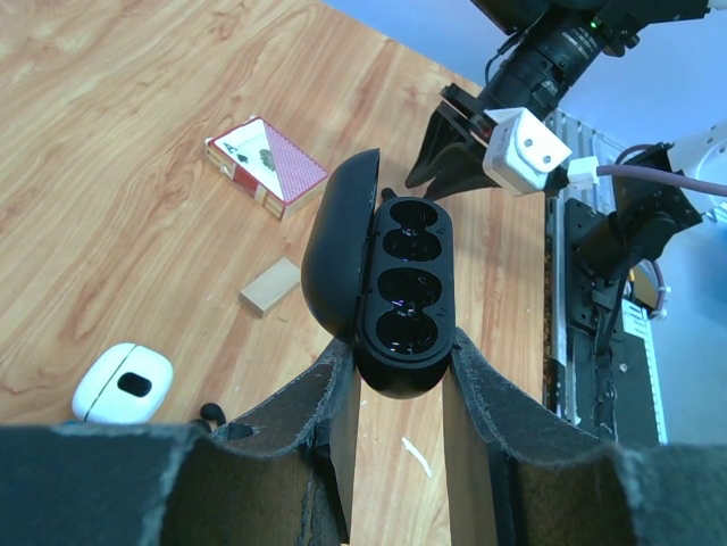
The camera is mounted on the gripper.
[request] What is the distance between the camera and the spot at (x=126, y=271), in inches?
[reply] Around 14.5 in.
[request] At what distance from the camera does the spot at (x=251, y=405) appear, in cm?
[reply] Around 34.6 cm.
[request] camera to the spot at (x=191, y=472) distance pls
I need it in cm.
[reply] Around 3.5 cm.
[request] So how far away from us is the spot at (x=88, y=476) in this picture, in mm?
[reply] Around 34 mm.
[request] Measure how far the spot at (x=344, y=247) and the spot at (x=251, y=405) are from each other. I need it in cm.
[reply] Around 25.3 cm.
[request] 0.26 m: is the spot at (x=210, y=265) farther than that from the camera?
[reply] Yes.
